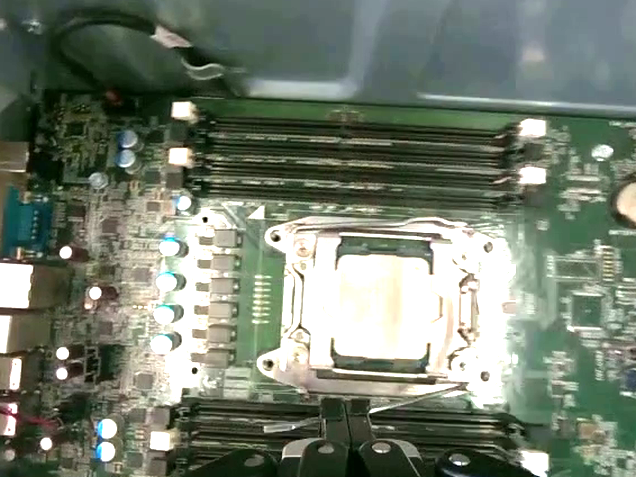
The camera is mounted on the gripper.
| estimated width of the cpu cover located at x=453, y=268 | 85 millimetres |
